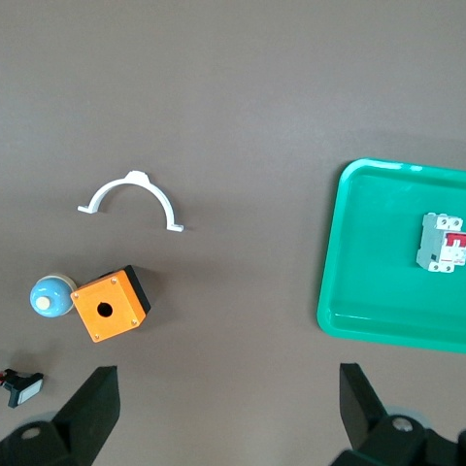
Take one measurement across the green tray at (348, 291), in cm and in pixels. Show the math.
Actual size ≈ 26.4 cm
Edge pixels: (430, 349), (454, 170)
Apparent size = √((454 - 430)² + (349 - 170)²) = 181 px
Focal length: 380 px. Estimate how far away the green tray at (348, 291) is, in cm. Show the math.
Depth = focal length × actual size / apparent size = 380 × 26.4 / 181 = 55.4 cm
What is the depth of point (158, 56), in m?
0.51
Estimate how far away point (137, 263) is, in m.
0.56
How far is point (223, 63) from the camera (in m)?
0.51
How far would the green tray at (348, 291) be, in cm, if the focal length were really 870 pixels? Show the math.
Depth = focal length × actual size / apparent size = 870 × 26.4 / 181 = 126.9 cm
